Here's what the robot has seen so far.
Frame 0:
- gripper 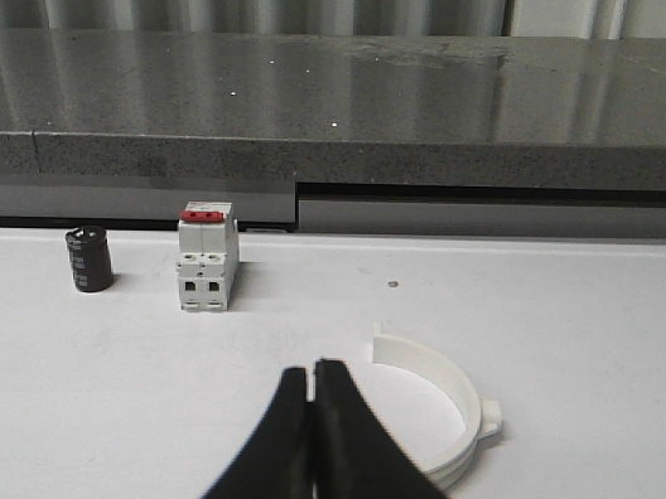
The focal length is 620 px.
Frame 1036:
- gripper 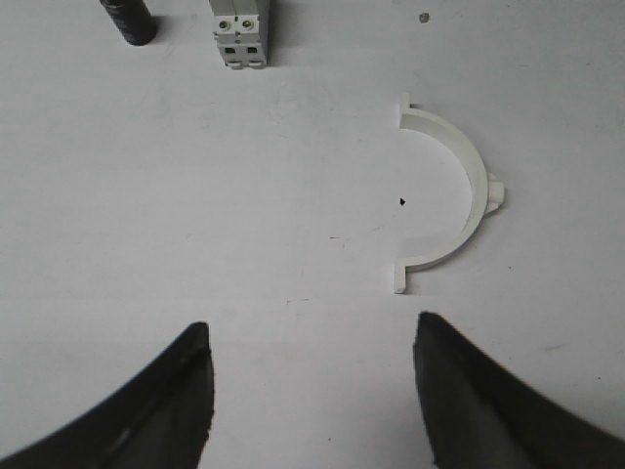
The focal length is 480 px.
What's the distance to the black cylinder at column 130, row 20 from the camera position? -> About 390 mm from the camera.
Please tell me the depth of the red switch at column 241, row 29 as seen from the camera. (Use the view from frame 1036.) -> The red switch at column 241, row 29 sits about 364 mm away.
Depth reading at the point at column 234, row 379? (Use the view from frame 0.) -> 402 mm.
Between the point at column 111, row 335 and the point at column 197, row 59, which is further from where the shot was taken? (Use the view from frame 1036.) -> The point at column 197, row 59, it's more distant.
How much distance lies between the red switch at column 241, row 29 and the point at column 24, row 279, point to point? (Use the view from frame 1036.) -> Somewhere around 245 mm.
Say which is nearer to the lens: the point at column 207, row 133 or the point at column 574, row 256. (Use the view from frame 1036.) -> Pretty sure it's the point at column 574, row 256.
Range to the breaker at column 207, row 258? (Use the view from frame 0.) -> Approximately 453 mm.
